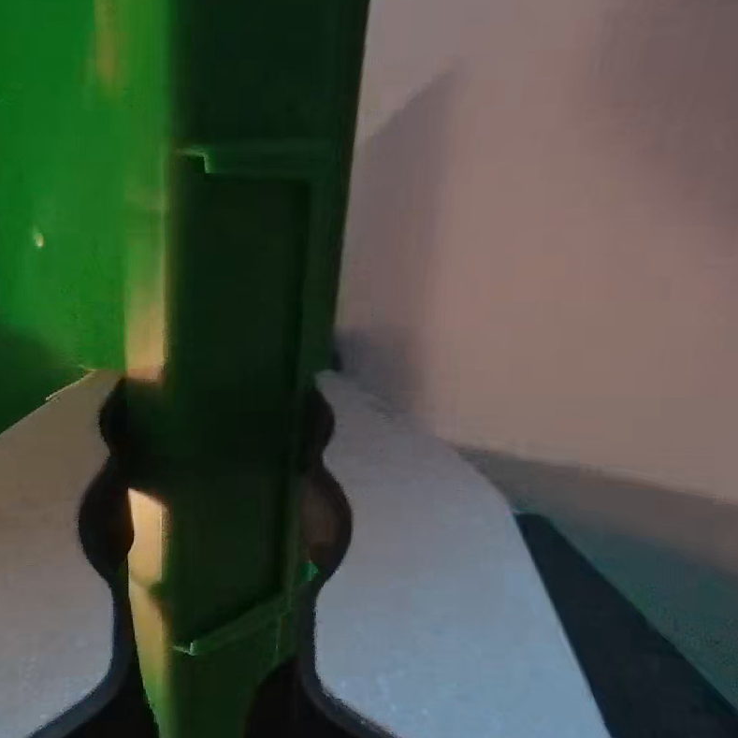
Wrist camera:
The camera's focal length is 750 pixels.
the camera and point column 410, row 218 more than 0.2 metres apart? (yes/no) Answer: yes
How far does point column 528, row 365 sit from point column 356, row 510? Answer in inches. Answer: I get 10.1 inches.
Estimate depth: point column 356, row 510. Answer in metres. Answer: 0.094 metres from the camera.
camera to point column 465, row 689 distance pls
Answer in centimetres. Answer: Roughly 7.2 centimetres from the viewpoint.
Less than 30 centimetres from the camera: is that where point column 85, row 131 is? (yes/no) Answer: yes
